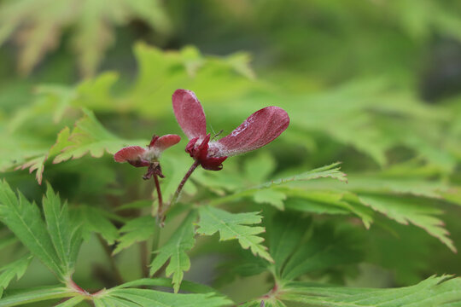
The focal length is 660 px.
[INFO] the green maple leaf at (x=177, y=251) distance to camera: 0.221 m
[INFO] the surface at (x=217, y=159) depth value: 0.213 m
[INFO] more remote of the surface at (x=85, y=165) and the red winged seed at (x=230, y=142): the surface at (x=85, y=165)
